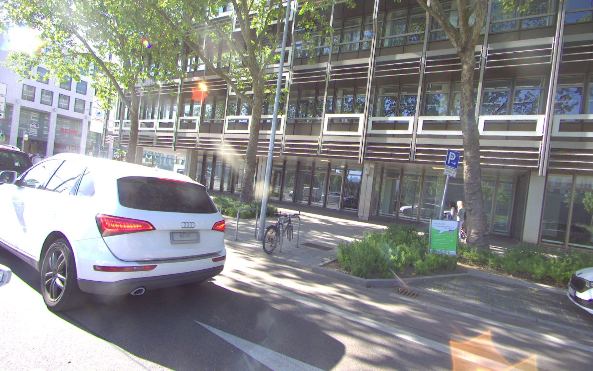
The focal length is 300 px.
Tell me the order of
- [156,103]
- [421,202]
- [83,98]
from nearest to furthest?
[421,202]
[156,103]
[83,98]

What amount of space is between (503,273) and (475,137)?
12.3 ft

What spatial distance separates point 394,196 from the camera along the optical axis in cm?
2073

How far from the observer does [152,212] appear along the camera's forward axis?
10.7 feet

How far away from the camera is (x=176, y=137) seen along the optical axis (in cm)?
2333

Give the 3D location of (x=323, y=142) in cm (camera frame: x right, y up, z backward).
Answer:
(143, 277, -1711)

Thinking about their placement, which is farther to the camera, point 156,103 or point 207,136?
point 156,103

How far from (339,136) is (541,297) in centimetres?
1265

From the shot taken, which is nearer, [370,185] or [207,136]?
[370,185]

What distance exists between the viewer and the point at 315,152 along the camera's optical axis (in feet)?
60.4

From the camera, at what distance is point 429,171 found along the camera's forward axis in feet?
59.5

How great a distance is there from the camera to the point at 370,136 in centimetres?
1675

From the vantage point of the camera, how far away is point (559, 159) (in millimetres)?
11942

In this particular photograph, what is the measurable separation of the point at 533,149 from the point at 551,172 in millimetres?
1163

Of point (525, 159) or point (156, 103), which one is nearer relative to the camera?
point (525, 159)

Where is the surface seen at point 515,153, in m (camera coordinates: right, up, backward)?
(8.95, 1.61, -12.56)

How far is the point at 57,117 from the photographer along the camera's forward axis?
59.0 m

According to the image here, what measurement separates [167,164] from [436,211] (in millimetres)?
73926

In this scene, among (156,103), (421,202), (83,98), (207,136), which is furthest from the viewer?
(83,98)

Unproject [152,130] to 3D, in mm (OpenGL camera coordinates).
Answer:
(-11871, 4963, -24890)

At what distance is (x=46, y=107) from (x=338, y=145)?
203 feet

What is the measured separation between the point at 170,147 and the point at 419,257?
2114 centimetres

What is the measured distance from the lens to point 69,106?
188ft
